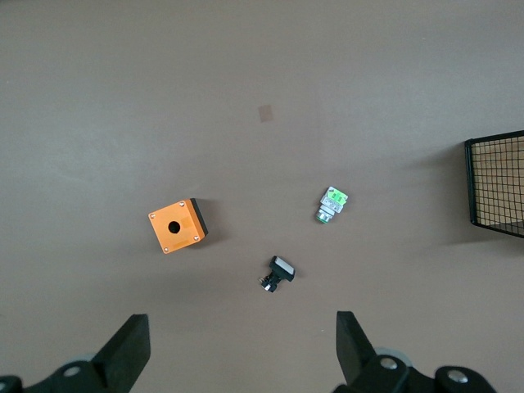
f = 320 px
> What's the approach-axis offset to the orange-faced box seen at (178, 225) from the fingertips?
39.2 cm.
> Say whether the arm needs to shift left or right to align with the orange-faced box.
Left.
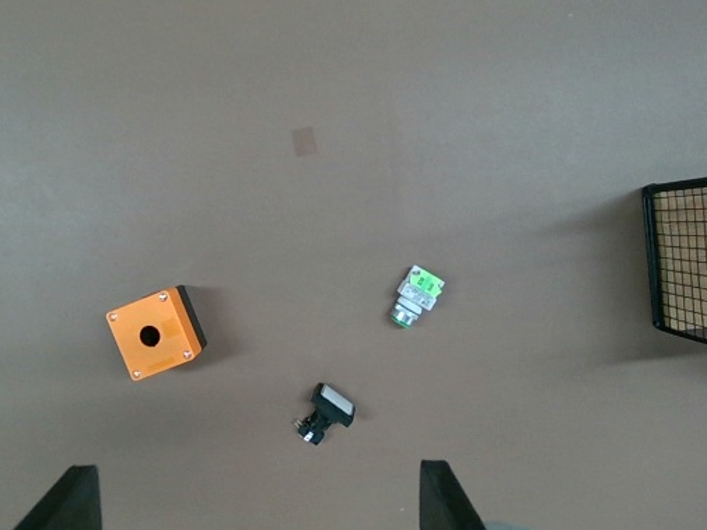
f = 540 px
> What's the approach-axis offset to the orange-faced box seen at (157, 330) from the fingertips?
39.4 cm.
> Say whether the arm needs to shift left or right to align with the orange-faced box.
Left.
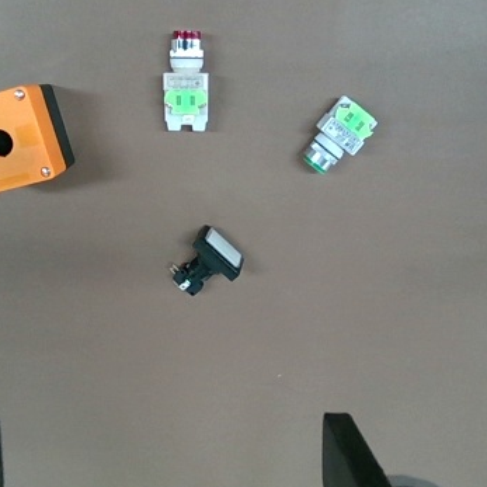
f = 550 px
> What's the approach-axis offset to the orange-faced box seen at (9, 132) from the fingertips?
28.1 cm.
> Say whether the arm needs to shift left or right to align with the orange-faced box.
Left.
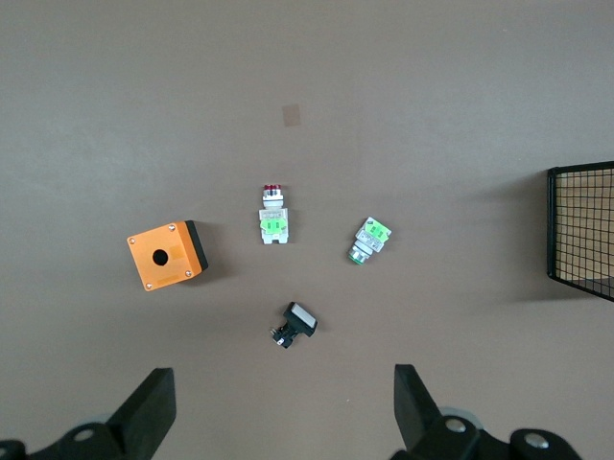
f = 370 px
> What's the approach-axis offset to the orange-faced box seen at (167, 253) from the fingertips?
32.6 cm.
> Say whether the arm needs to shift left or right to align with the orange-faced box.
Left.
